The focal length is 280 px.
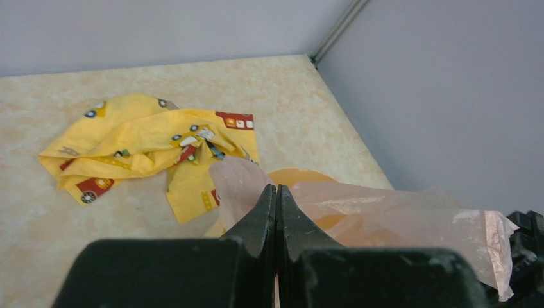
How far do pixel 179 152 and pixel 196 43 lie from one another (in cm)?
29.0

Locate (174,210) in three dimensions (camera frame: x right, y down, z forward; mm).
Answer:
(-187, 102, 504)

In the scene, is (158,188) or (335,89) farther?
(335,89)

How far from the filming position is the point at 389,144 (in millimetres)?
870

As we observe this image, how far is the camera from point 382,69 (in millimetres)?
822

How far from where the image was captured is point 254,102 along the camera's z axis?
72.1 cm

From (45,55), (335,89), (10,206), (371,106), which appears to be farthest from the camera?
(335,89)

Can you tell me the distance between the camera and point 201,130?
1.763 ft

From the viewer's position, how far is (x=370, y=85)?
864 mm

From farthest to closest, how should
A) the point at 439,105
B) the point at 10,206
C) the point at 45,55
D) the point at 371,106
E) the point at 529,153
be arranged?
the point at 371,106 → the point at 439,105 → the point at 529,153 → the point at 45,55 → the point at 10,206

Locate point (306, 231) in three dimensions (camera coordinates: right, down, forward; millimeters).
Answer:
(9, 23, 83)

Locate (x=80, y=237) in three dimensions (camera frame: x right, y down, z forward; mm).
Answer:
(-302, 128, 422)

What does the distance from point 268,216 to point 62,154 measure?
47.9 centimetres

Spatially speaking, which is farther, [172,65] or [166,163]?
[172,65]

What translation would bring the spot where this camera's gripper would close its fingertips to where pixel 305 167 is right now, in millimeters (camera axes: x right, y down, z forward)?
(72, 13, 550)

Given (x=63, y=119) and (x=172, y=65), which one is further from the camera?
(x=172, y=65)

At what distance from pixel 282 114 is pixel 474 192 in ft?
1.80

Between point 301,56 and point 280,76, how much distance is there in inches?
6.01

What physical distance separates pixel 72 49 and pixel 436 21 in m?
0.81

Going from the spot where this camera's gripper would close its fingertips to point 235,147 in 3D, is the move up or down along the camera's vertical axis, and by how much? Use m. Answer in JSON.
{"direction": "up", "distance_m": 0.034}

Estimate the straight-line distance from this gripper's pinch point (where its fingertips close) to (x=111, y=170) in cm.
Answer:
42.4

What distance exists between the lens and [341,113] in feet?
2.87

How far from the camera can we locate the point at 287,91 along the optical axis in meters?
0.80

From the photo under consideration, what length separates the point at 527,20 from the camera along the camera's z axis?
567mm

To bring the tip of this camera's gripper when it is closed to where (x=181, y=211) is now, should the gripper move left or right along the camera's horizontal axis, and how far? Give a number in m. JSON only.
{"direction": "left", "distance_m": 0.176}

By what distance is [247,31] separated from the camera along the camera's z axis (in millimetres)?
700

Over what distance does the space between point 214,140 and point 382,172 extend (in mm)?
537
